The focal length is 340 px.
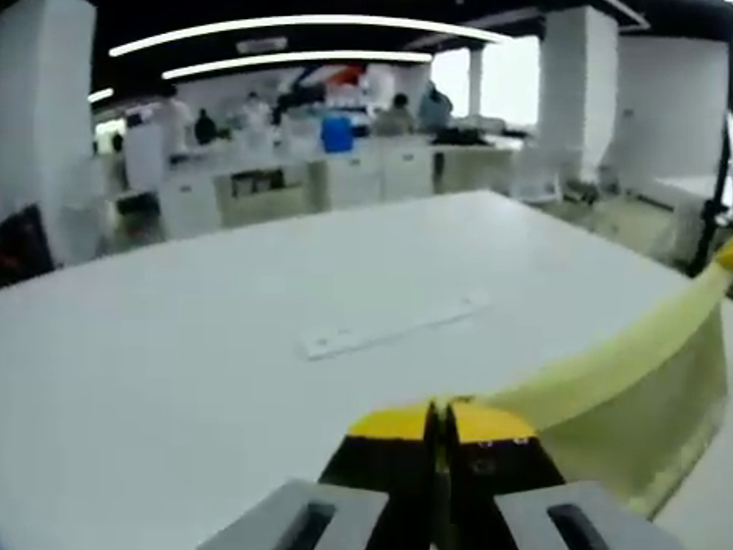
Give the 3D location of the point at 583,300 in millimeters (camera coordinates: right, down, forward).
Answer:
(347, 45, 472)

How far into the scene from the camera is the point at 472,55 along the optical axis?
4.899 metres

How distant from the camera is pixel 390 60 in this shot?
5.427 m

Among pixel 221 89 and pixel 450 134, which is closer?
pixel 450 134

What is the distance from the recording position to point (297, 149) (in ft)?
7.139

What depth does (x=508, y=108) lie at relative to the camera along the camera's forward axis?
458.1cm

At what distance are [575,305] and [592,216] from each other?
310.3 cm

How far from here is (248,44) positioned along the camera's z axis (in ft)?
14.221

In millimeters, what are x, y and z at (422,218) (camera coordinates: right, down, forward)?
(146, -148, 883)

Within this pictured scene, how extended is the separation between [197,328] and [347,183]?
1.880 metres

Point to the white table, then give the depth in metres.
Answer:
(198,347), 0.461 metres

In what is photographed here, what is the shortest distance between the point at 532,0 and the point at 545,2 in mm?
165

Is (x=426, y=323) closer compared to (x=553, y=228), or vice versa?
(x=426, y=323)

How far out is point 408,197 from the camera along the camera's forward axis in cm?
242.8

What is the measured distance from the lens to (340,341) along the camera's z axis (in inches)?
17.93

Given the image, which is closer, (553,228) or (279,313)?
(279,313)

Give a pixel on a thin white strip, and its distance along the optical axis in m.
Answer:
(395, 325), 0.479 m

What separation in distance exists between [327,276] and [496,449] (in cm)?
56.0

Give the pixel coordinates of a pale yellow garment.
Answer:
(641,379)

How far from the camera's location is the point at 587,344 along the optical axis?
15.18 inches
